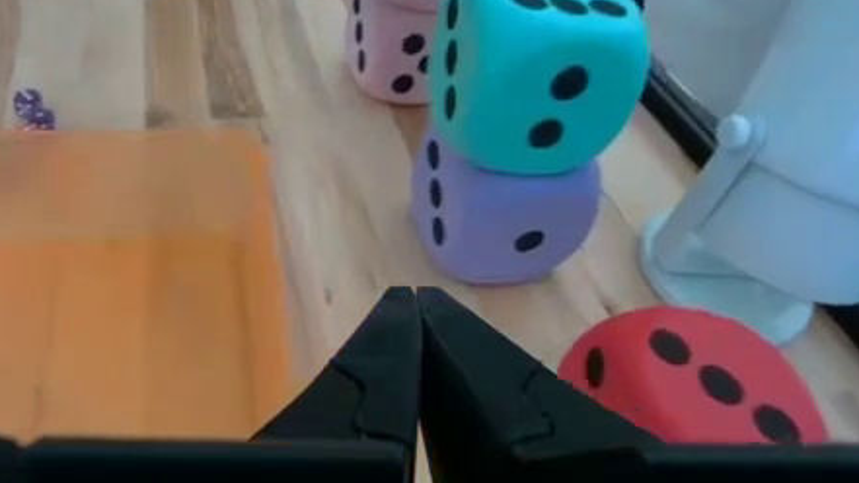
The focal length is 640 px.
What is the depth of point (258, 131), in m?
0.436
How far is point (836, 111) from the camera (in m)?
0.280
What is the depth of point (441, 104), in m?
0.316
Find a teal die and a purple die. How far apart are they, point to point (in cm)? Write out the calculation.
Teal die: at (540, 36), depth ≈ 26.0 cm
Purple die: at (505, 215), depth ≈ 32.3 cm
Difference in the image plane ≈ 7.5 cm
Depth difference = 32.3 - 26.0 = 6.3 cm
Straight-line distance = √(difference in the image plane² + depth difference²) = √(7.5² + 6.3²) = 9.8 cm
